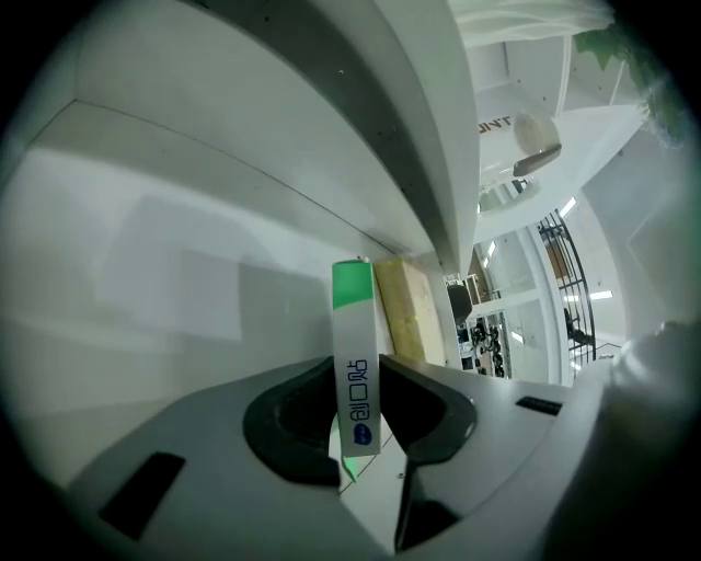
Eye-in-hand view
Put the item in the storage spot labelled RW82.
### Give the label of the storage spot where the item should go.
RW82

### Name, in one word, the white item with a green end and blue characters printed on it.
Box

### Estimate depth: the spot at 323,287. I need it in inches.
I'd say 5.7in.

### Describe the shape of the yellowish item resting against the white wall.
A rectangular block

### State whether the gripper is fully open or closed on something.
The gripper is closed on an object.

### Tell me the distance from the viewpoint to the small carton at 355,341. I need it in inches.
The camera is 3.2in from the small carton at 355,341.

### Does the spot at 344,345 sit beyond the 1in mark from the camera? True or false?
true

